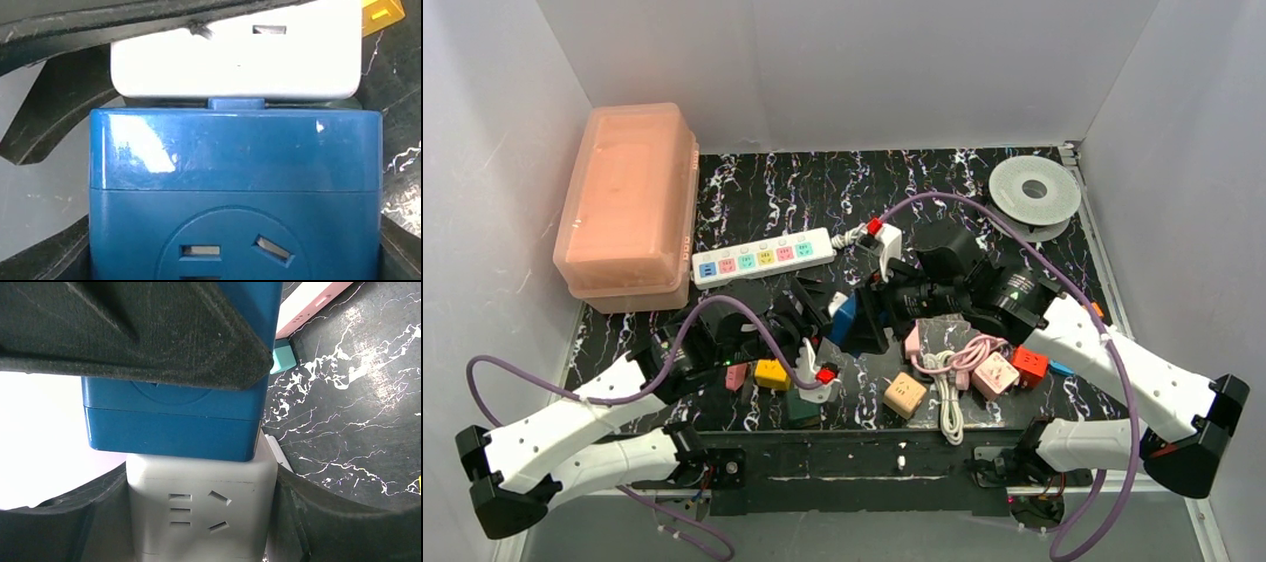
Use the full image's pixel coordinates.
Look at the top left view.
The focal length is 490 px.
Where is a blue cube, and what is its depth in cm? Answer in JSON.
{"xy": [235, 256], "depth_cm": 9.9}
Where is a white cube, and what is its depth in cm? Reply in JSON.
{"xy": [238, 59], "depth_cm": 10.2}
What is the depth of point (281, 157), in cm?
9.9
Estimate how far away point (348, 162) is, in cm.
9.9
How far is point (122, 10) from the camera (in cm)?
9.1
